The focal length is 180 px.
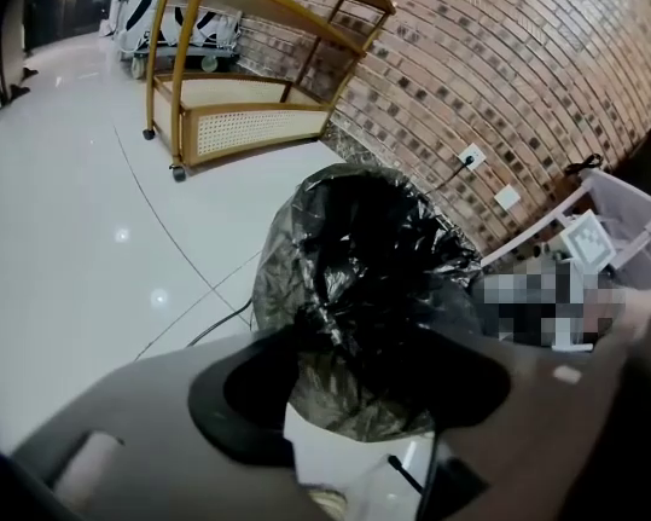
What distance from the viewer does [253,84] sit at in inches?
21.15

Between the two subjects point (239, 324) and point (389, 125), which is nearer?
point (239, 324)

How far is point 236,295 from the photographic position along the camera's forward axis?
0.348m

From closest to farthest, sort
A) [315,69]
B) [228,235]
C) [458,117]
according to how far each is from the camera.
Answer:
[228,235] → [458,117] → [315,69]

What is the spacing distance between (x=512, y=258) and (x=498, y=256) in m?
0.215

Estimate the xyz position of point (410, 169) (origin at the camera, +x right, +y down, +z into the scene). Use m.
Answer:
(0.380, -0.409, 0.710)

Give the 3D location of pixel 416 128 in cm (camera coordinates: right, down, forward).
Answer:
(36.9, -54.7, 58.6)

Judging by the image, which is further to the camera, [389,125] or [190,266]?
[389,125]

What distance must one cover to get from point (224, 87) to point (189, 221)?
0.557m

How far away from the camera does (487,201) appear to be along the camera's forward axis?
0.594 meters

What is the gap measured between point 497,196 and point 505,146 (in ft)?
0.710

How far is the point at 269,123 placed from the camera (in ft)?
1.573

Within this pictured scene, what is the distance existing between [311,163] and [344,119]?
1.033 feet

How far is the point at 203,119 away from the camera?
30.8 cm

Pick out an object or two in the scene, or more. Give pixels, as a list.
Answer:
- white basket wall [635, 208]

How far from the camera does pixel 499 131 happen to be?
40.9 centimetres

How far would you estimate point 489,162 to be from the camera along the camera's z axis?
1.643ft

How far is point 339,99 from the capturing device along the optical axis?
0.661 metres
